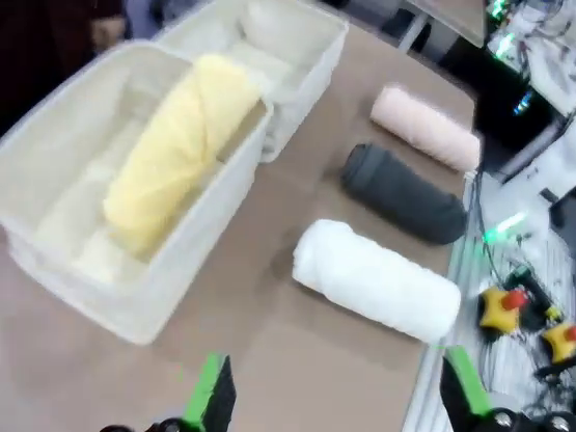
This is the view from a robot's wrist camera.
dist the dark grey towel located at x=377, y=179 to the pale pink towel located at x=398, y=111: 0.18 meters
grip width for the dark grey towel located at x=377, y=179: 0.08 meters
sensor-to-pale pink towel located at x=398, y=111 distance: 0.61 meters
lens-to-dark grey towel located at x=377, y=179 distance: 0.52 meters
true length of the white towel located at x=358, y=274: 0.21 meters
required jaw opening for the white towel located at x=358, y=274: 0.08 meters
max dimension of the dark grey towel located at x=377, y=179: 0.20 meters
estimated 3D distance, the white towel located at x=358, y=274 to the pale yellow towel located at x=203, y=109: 0.24 meters
